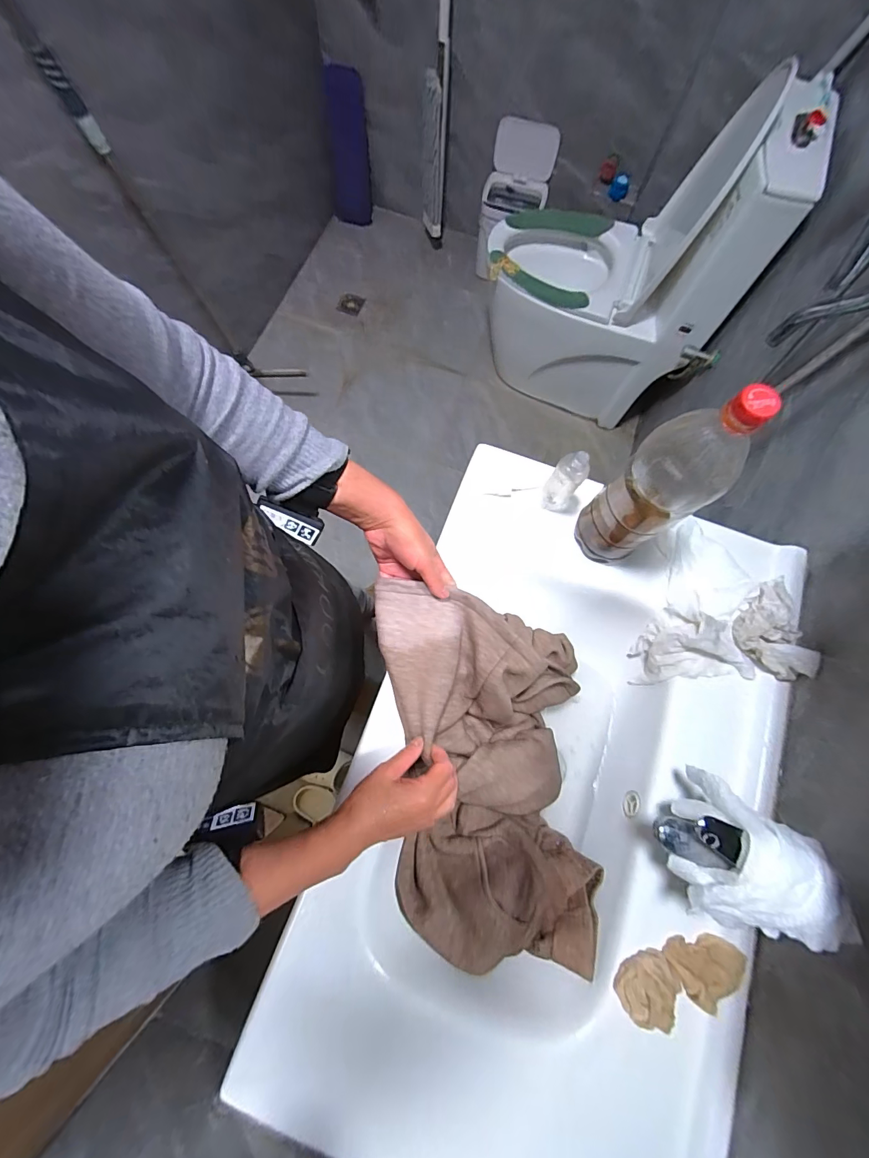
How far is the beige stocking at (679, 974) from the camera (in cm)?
44.0
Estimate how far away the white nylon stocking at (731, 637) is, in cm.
55.0
